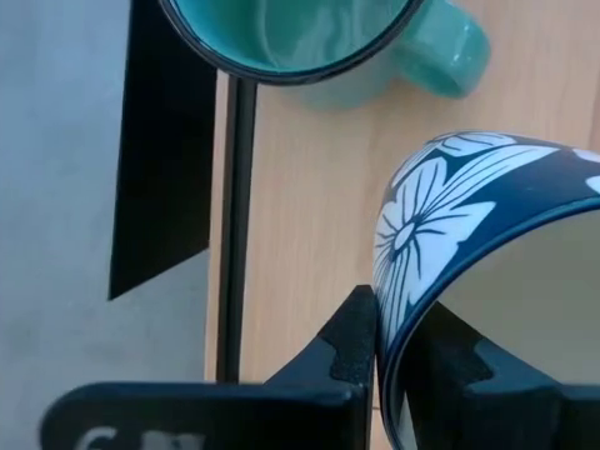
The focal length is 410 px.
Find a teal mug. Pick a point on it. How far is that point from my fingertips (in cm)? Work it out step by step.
Where the fingertips would meet: pixel (383, 299), depth: about 11.0 cm
Teal mug: pixel (326, 48), depth: about 23.4 cm
Forward = object depth - fingertip depth = 23.4 - 11.0 = 12.4 cm
Right of the fingertips: about -2.1 cm
Down from the fingertips: about -12.4 cm
Distance = sqrt(forward^2 + right^2 + down^2) = sqrt(12.4^2 + (-2.1)^2 + (-12.4)^2) = 17.7 cm
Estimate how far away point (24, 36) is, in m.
1.168
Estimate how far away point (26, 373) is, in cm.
128.8
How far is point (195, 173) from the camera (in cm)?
60.6
